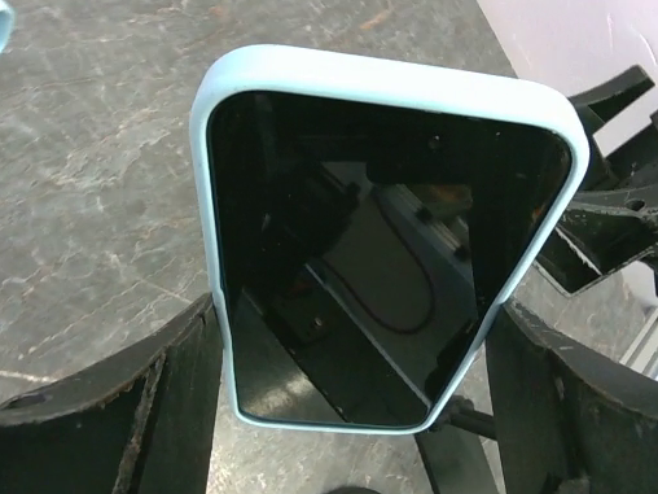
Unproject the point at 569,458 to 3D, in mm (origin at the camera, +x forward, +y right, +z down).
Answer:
(83, 41, 36)

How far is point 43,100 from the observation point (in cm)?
38.1

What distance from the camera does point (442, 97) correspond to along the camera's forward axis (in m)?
0.08

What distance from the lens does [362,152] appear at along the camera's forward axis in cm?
9.6

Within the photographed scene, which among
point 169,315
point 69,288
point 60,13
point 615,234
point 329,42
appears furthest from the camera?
point 329,42

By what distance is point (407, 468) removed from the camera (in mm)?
444

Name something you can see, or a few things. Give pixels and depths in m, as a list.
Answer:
- phone (386, 236): 0.115 m
- rectangular stand (457, 476): 0.461 m

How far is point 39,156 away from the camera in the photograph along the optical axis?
1.206 feet

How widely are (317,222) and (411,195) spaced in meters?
0.02

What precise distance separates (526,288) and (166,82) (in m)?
0.46

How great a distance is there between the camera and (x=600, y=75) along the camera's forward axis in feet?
2.37

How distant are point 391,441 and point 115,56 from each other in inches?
15.68

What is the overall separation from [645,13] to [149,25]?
0.64 m

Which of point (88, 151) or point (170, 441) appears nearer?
point (170, 441)

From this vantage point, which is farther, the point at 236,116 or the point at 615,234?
the point at 615,234

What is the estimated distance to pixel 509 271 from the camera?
0.377ft

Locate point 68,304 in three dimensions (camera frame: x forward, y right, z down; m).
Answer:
(0.348, -0.172, 0.038)

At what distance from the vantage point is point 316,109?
3.44 inches
